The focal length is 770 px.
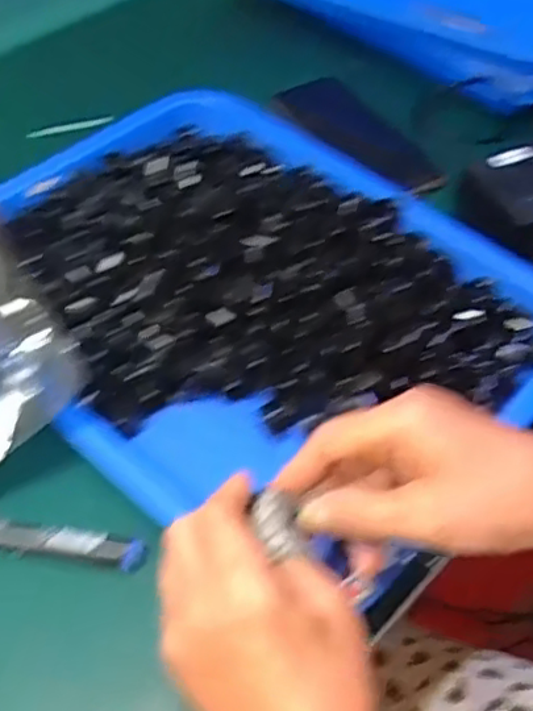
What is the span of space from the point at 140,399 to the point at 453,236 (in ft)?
0.81

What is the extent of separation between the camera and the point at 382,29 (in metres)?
0.66

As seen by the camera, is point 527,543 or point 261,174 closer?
point 527,543

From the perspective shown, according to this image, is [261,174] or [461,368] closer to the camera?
[461,368]

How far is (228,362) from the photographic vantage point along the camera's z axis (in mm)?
470

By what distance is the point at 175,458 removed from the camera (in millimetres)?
438

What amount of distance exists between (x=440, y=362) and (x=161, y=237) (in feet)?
0.64

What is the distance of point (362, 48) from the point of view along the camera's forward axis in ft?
2.27

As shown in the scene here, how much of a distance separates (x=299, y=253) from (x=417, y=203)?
0.11 metres

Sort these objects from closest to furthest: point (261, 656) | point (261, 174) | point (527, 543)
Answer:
point (261, 656), point (527, 543), point (261, 174)

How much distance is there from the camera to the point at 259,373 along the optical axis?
470 mm

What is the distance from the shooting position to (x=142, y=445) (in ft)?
1.45

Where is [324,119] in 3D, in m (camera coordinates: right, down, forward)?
(0.052, -0.212, 0.697)

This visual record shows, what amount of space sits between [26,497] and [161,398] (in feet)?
0.32

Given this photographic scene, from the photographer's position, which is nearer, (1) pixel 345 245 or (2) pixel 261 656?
(2) pixel 261 656

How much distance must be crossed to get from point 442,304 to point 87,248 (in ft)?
0.78

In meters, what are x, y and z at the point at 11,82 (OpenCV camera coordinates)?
(-0.269, -0.288, 0.818)

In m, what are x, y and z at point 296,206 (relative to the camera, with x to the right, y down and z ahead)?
(0.021, -0.102, 0.529)

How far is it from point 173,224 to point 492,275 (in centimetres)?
22.0

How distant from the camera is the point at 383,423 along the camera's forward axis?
0.34 metres

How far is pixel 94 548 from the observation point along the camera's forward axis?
0.41 m

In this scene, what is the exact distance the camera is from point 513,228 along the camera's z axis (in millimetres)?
541

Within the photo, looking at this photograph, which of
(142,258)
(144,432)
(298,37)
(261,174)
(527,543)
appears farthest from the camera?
(298,37)
